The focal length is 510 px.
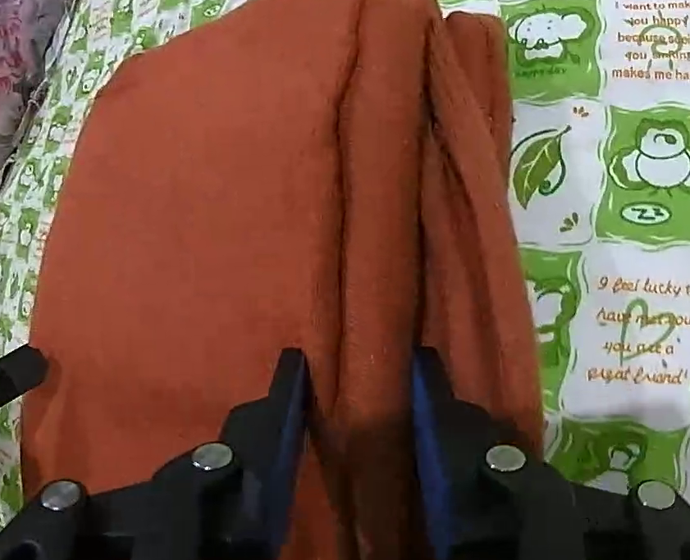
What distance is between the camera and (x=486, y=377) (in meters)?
0.110

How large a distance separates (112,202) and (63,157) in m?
0.224

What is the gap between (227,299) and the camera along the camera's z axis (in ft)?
0.463

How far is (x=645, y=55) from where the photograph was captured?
0.132 meters

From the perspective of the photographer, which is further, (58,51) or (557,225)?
(58,51)

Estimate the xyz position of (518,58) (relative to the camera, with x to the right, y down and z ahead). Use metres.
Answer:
(0.060, -0.075, 0.155)

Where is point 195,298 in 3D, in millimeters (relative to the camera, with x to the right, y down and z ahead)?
(-45, 6, 149)

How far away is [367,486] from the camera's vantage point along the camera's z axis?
0.351 feet

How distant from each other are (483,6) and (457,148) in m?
0.085

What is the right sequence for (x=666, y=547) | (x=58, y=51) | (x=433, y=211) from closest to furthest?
1. (x=666, y=547)
2. (x=433, y=211)
3. (x=58, y=51)

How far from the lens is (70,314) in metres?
0.196

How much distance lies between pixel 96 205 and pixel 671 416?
0.218 metres

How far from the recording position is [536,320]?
143 mm

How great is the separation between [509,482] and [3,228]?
49.0 centimetres

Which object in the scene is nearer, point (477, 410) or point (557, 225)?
point (477, 410)

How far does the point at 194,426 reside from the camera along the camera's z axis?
148 millimetres

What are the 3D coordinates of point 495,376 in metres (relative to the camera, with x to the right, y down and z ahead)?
(0.033, 0.022, 0.109)

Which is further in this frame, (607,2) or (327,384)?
(607,2)

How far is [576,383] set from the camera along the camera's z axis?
13.3cm

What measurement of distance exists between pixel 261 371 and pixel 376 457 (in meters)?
0.041

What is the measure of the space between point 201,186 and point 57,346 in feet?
0.367

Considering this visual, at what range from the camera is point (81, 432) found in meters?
0.189

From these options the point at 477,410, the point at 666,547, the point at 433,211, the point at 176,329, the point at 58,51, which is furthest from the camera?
the point at 58,51
